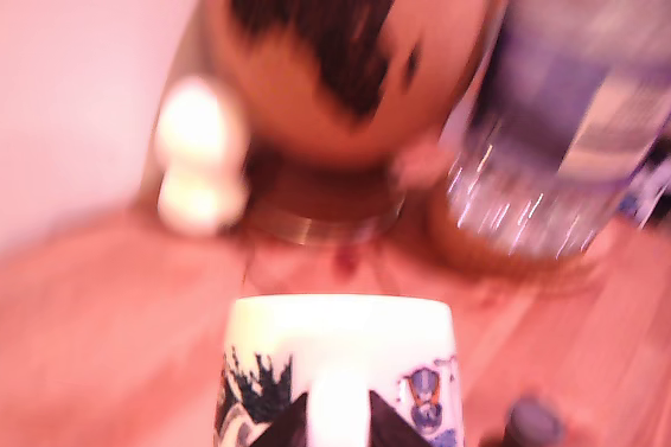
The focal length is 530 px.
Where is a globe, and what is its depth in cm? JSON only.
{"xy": [339, 80], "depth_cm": 39.3}
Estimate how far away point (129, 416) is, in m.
0.346
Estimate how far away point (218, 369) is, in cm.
38.3
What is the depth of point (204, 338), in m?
0.403
